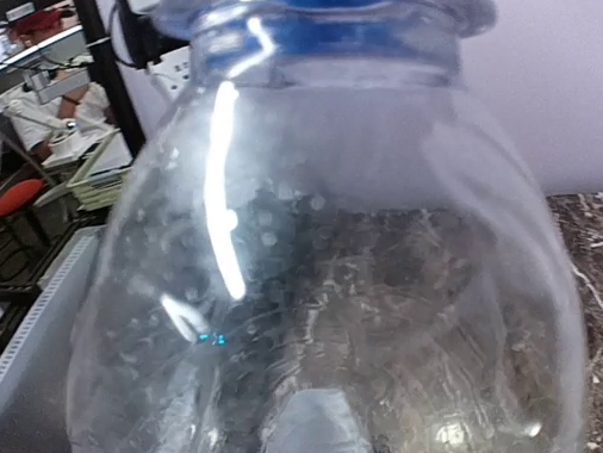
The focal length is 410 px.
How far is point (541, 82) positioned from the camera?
52.8 centimetres

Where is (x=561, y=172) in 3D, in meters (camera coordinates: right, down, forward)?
(0.448, -0.097, 0.604)

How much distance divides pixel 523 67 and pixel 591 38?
13.0cm

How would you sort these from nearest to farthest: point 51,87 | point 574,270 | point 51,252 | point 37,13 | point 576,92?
1. point 574,270
2. point 576,92
3. point 37,13
4. point 51,87
5. point 51,252

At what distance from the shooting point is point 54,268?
2.361 feet

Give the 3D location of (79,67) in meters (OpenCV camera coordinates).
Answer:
(-0.441, -0.317, 0.689)

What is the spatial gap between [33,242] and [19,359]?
2.247 metres

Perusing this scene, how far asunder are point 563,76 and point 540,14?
0.106m

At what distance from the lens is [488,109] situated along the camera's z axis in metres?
0.569

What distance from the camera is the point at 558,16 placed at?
1.526 feet

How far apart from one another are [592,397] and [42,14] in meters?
1.028

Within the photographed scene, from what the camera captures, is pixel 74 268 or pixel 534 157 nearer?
pixel 534 157

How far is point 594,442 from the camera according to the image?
0.939 ft

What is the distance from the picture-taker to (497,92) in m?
0.552

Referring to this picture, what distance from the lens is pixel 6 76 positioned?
61.5 centimetres

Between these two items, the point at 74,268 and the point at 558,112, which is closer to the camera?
the point at 558,112

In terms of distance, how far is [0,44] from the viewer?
2.797 m

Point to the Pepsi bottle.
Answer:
[327,311]
